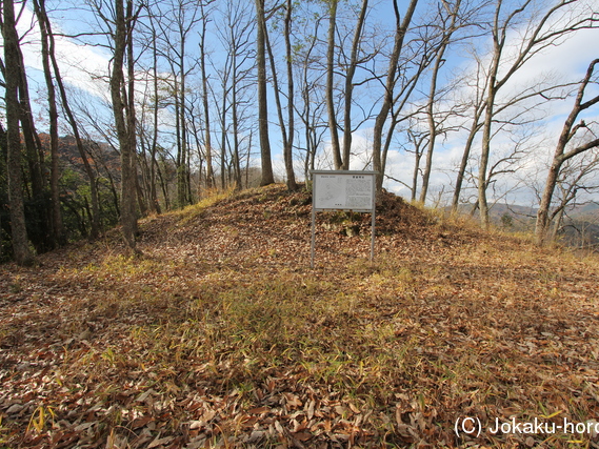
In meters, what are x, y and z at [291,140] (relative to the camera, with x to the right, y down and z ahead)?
(-0.29, -3.33, 10.71)

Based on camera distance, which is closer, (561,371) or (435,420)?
(435,420)

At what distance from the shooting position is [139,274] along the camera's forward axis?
5.60 m

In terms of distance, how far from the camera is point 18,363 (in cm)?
285

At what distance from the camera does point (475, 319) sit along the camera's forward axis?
11.0ft

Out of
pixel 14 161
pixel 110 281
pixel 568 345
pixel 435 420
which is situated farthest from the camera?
pixel 14 161

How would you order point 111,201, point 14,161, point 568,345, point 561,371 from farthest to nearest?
point 111,201
point 14,161
point 568,345
point 561,371

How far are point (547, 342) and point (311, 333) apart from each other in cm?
265

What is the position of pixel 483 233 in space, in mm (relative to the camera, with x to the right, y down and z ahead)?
(6037, 308, 8465)

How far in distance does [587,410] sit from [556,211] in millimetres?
19013

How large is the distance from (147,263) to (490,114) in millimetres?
12873

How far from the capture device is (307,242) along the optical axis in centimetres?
740

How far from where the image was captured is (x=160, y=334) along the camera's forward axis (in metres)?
3.23

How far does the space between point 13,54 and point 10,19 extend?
0.67 metres

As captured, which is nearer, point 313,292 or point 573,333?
point 573,333

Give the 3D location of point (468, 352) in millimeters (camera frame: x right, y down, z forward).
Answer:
(1755, 1324, 2683)

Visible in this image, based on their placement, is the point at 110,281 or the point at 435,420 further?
the point at 110,281

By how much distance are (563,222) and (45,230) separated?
2676cm

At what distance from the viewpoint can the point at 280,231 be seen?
26.4ft

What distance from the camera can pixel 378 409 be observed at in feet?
6.74

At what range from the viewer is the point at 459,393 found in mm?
2123

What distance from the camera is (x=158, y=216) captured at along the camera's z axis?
12.5 meters

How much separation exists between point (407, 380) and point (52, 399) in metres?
2.96
